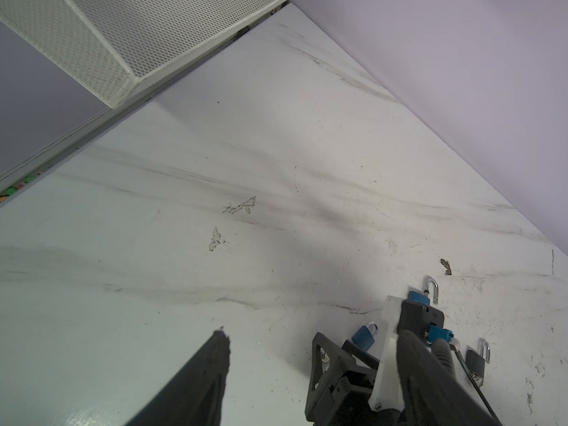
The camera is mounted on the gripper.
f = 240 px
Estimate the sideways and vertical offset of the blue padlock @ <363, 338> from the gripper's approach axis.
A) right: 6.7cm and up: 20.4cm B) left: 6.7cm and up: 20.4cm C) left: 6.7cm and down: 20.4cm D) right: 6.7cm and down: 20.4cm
D) right: 6.7cm and down: 20.4cm
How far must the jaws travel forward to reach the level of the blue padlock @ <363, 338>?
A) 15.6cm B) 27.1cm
A) 15.6cm
